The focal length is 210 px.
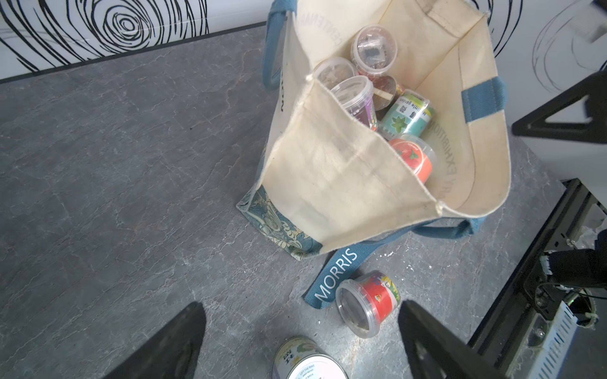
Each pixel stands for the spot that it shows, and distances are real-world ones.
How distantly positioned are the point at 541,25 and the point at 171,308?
91.5cm

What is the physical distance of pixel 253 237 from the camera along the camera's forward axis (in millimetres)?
323

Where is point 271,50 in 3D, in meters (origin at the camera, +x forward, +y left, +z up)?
(0.206, 0.030, 0.128)

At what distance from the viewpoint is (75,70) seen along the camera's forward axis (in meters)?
0.349

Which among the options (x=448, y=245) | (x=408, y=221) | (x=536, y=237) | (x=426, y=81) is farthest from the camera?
(x=536, y=237)

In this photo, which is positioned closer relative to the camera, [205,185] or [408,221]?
[408,221]

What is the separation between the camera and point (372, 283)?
28.8cm

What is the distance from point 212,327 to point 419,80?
1.471 ft

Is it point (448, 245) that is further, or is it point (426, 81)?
point (448, 245)

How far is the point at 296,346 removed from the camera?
0.256m

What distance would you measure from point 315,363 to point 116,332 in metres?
0.234

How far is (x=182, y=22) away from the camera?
0.430 metres

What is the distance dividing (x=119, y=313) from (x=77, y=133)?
0.837ft

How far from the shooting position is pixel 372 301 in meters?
0.266

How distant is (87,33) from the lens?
1.184 feet

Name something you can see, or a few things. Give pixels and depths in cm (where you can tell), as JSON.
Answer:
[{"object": "ring-pull tin", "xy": [306, 361]}, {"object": "cream canvas bag", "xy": [328, 171], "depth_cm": 16.6}]

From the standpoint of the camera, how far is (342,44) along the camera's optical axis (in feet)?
1.057

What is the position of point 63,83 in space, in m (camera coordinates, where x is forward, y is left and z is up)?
(0.337, 0.378, 0.161)
